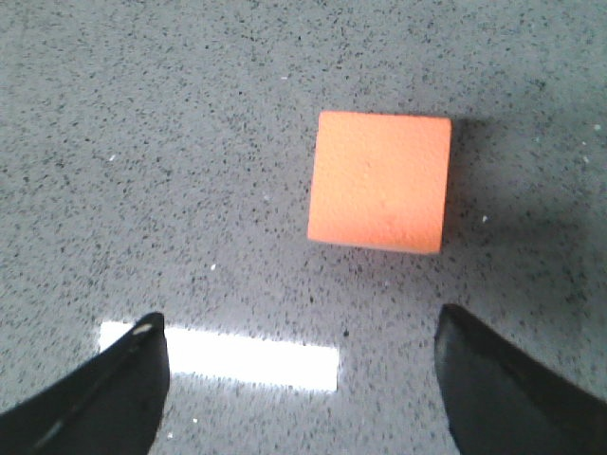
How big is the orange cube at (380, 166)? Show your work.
Physical size ≈ 6.1 cm
Edge pixels: (373, 247), (385, 114)
Size in the image = √((385 − 373)² + (247 − 114)²) = 134 px
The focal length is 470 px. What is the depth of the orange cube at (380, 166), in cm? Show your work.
Depth = focal length × physical size ÷ size in the image = 470 × 6.1 ÷ 134 = 21.4 cm
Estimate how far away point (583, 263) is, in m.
0.25
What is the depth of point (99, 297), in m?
0.29
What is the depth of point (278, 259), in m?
0.28
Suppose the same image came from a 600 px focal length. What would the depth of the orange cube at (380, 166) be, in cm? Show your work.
Depth = focal length × physical size ÷ size in the image = 600 × 6.1 ÷ 134 = 27.3 cm
